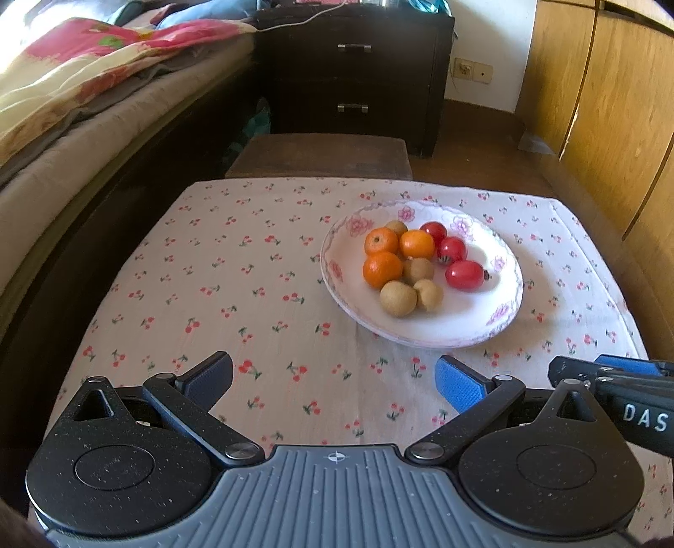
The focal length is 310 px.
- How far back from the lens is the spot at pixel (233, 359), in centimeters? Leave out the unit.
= 24
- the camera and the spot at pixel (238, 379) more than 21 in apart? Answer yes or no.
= No
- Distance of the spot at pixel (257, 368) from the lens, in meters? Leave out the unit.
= 0.23
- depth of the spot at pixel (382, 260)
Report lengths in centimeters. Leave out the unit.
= 26
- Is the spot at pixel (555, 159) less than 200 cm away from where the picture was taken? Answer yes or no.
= Yes
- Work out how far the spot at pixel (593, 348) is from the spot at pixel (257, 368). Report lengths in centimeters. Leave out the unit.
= 32
